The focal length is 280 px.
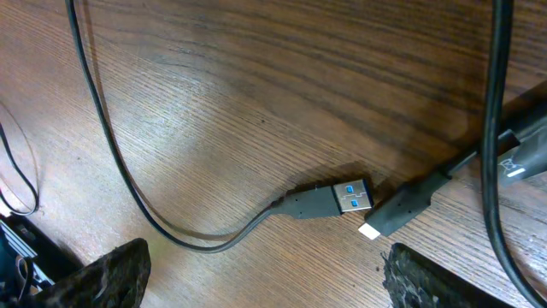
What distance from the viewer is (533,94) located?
7.8 cm

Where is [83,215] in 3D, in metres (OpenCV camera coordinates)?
(-0.194, 0.064, 0.283)

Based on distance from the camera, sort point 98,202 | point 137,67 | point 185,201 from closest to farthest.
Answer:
point 137,67
point 185,201
point 98,202

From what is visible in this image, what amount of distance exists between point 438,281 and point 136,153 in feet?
0.609

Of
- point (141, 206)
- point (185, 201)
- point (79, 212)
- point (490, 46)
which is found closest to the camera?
point (490, 46)

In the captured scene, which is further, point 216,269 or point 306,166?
point 216,269

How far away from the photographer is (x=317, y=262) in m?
0.143

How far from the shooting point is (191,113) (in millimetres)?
150

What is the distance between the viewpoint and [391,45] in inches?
3.57

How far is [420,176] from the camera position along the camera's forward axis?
0.101m

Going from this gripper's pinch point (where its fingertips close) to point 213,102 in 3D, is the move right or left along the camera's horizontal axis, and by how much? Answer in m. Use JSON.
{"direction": "left", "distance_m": 0.029}

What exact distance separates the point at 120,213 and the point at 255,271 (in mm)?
138

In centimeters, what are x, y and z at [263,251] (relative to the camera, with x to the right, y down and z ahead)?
(-0.4, 5.7, 16.1)

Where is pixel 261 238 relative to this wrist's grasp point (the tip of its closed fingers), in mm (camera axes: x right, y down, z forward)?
(-5, 14, 63)

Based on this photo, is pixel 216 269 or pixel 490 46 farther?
pixel 216 269

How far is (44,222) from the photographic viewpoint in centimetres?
36.3

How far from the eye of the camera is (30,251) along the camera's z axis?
14.76 inches

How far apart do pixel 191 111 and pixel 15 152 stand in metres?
0.305

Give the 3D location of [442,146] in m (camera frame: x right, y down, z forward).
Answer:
(0.058, -0.002, 0.094)

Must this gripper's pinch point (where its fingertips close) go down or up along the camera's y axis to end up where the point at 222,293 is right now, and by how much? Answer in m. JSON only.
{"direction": "down", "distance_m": 0.068}

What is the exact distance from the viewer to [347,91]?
10.4 centimetres

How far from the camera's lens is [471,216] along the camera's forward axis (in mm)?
98

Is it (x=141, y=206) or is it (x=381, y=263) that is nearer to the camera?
(x=381, y=263)

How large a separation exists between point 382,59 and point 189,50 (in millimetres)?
89

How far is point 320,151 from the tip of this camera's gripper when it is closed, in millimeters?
48

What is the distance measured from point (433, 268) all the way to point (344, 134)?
0.055 metres

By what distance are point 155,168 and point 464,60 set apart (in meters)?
0.176
